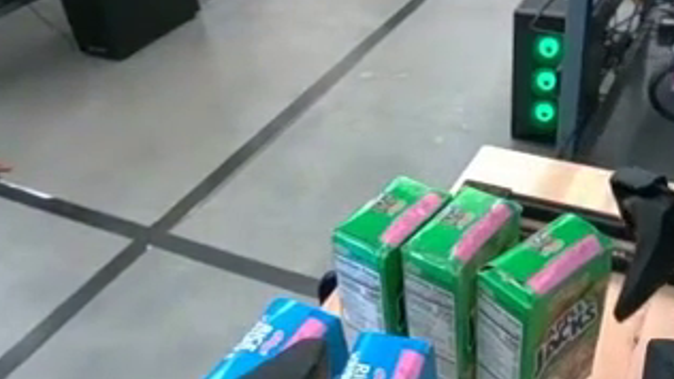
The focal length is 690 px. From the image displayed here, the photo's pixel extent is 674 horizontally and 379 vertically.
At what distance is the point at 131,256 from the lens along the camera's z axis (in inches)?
88.38

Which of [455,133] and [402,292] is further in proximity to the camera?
[455,133]

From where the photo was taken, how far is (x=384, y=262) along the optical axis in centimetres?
40.2

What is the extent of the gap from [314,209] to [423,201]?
1.903 metres

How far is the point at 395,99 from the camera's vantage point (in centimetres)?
287.2

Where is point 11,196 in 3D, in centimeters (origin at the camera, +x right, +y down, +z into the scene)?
(-112.9, 3.5, 260.9)

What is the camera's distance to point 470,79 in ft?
9.573

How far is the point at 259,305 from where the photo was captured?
197.6 cm

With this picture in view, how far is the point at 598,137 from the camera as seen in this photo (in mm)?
2276

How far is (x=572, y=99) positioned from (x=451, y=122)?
777 mm

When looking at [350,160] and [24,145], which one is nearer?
[350,160]

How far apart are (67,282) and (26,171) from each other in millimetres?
735

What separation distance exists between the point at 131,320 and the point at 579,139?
4.790ft

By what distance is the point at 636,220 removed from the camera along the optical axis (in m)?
0.432

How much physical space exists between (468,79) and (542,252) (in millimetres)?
2633

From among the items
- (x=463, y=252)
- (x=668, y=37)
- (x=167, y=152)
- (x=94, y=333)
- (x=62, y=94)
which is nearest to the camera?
(x=463, y=252)

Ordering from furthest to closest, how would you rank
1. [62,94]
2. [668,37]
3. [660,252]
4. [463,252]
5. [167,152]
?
[62,94]
[167,152]
[668,37]
[660,252]
[463,252]

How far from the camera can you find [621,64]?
102.10 inches

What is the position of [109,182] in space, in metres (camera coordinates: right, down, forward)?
(-0.797, -0.019, 2.614)

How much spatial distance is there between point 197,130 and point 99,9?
0.886 metres

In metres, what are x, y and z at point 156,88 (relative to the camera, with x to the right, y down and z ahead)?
(-0.764, -0.431, 3.187)

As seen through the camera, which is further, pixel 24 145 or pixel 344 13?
pixel 344 13

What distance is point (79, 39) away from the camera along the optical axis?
3534 mm
